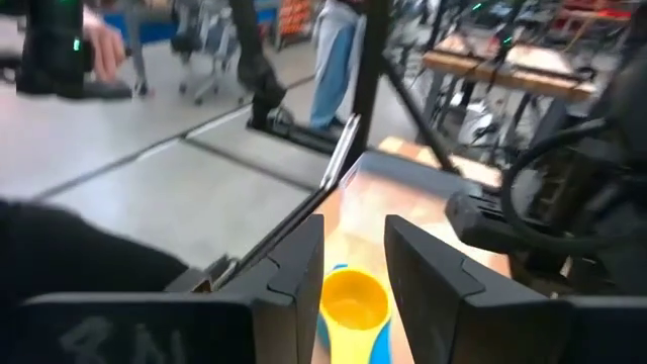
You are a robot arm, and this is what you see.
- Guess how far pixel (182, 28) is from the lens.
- approximately 2.57 meters
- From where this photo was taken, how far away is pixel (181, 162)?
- approximately 2.09 meters
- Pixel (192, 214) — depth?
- approximately 1.69 meters
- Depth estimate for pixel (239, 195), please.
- approximately 1.87 meters
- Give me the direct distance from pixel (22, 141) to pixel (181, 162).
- approximately 1.01 meters
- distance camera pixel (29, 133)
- approximately 2.14 meters
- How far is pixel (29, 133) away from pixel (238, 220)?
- approximately 1.64 meters
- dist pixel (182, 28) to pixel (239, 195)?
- approximately 1.59 meters
